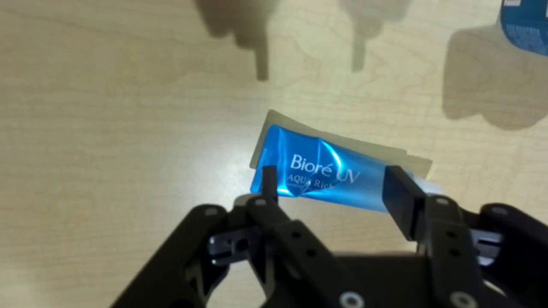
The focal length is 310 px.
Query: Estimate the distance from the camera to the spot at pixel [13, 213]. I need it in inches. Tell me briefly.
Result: The depth of the spot at pixel [13, 213] is 9 inches.
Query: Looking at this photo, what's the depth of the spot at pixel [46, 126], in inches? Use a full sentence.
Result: Looking through the camera, the spot at pixel [46, 126] is about 8 inches away.
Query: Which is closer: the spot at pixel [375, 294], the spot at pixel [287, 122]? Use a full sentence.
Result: Weighing the spot at pixel [375, 294] against the spot at pixel [287, 122] for camera distance, the nearer is the spot at pixel [375, 294].
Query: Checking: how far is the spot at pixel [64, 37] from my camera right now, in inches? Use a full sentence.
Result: The spot at pixel [64, 37] lies at roughly 8 inches from the camera.
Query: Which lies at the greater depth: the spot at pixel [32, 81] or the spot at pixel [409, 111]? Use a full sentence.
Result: Measured from the camera, the farther of the spot at pixel [32, 81] and the spot at pixel [409, 111] is the spot at pixel [409, 111].
